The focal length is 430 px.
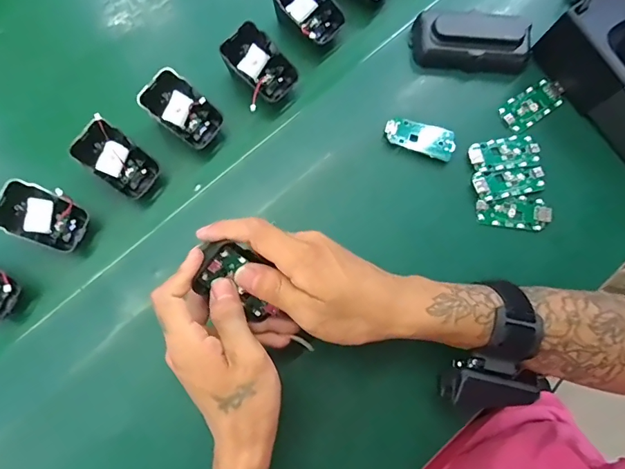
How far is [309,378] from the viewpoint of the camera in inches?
13.99

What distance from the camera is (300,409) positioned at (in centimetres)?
34.7

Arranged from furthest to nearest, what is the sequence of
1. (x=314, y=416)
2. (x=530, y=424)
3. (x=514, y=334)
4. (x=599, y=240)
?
(x=530, y=424)
(x=599, y=240)
(x=314, y=416)
(x=514, y=334)

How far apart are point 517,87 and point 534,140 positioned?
0.181 ft

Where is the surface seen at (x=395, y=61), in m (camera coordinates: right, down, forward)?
(0.079, -0.165, 0.433)

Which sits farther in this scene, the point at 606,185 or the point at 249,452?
the point at 606,185

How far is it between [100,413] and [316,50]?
0.430m

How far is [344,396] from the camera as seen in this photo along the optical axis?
35.3cm

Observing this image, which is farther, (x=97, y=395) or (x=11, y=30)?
(x=11, y=30)

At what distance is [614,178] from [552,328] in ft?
0.646

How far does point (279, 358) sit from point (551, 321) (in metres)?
0.207

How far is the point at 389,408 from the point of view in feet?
1.147

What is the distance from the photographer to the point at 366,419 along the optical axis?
1.143 ft

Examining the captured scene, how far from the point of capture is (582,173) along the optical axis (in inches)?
16.48

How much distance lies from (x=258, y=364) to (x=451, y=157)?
0.832 ft

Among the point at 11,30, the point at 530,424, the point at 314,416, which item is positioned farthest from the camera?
the point at 11,30

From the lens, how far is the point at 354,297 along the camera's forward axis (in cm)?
28.7

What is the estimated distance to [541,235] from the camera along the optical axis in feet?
1.281

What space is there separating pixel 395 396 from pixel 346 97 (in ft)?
0.914

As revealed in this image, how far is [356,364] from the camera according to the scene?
1.177 ft

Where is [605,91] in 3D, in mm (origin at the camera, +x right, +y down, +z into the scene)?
(255, -123, 397)

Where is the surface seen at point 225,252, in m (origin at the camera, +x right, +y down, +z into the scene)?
(-0.060, 0.013, 0.290)

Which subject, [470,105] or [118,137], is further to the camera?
[470,105]
